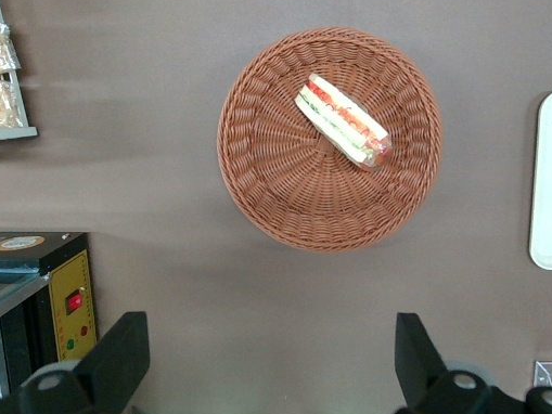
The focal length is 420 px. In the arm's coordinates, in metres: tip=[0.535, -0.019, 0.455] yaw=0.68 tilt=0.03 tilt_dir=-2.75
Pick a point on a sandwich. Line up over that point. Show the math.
Sandwich: at (343, 123)
Where the gripper would land: (304, 172)
Gap right in the picture ≈ 0.050 m
Gap up in the picture ≈ 0.069 m
Picture right, in the arm's axes = (cos(yaw), sin(yaw)) = (cos(0.68), sin(0.68)) = (0.778, 0.629)
Picture up, in the arm's axes = (-sin(yaw), cos(yaw)) = (-0.629, 0.778)
Move = gap right * picture right + gap up * picture up = 0.050 * (0.778, 0.629) + 0.069 * (-0.629, 0.778) = (-0.005, 0.085) m
Target = tip + move = (0.535, -0.019) + (-0.005, 0.085) = (0.530, 0.066) m
Distance to move = sqrt((-0.005)^2 + 0.085^2) = 0.085 m
Lined up before moving (within 0.02 m)? 0.085 >= 0.02, so no
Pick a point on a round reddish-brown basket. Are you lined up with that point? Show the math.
Round reddish-brown basket: at (261, 168)
Where the gripper would land: (304, 172)
Gap right in the picture ≈ -0.060 m
Gap up in the picture ≈ 0.005 m
Picture right, in the arm's axes = (cos(yaw), sin(yaw)) = (cos(0.68), sin(0.68)) = (0.778, 0.629)
Picture up, in the arm's axes = (-sin(yaw), cos(yaw)) = (-0.629, 0.778)
Move = gap right * picture right + gap up * picture up = -0.060 * (0.778, 0.629) + 0.005 * (-0.629, 0.778) = (-0.050, -0.034) m
Target = tip + move = (0.535, -0.019) + (-0.050, -0.034) = (0.485, -0.053) m
Distance to move = sqrt((-0.050)^2 + (-0.034)^2) = 0.060 m
Lined up (within 0.02 m)? 0.060 >= 0.02, so no
